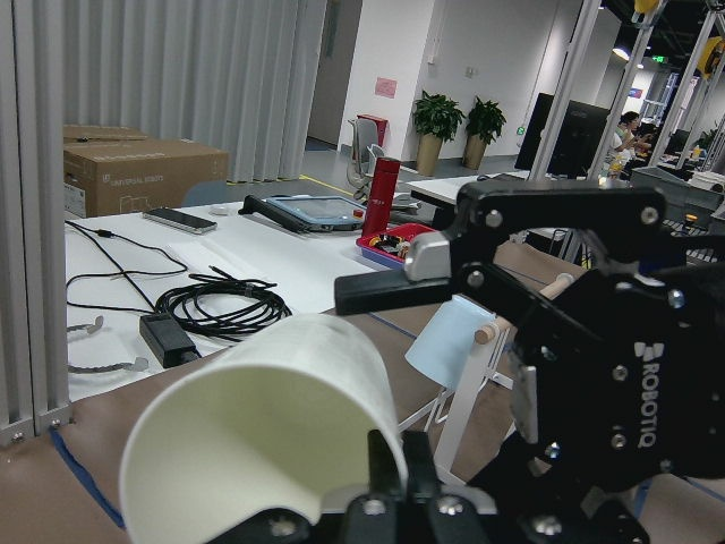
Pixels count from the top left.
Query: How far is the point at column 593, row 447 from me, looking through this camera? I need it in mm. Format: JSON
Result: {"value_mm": 179}
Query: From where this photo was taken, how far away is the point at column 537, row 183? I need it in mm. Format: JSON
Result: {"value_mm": 175}
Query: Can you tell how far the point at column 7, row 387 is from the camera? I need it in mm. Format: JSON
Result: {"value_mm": 432}
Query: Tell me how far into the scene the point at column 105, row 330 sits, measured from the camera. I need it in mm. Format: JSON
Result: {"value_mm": 790}
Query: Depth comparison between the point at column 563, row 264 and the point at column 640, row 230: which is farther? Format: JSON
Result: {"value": "point at column 563, row 264"}
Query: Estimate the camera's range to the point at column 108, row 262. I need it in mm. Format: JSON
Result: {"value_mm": 1003}
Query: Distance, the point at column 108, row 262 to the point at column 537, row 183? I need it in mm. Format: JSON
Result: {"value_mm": 994}
